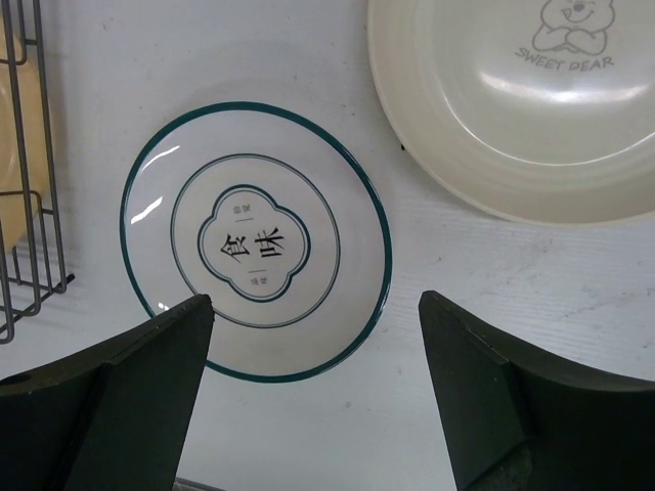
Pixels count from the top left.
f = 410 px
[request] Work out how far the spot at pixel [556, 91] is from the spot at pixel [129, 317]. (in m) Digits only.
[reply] 0.328
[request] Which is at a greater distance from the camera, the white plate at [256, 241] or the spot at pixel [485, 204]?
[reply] white plate at [256, 241]
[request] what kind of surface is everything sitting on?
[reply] It's a white tabletop with some scuffs and specks on it.
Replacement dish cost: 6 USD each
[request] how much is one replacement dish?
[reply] 6 USD
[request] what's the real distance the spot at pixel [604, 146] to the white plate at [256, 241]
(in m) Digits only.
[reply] 0.210
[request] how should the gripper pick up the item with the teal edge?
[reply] gently, by the rim
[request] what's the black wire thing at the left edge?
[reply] a wire rack or basket
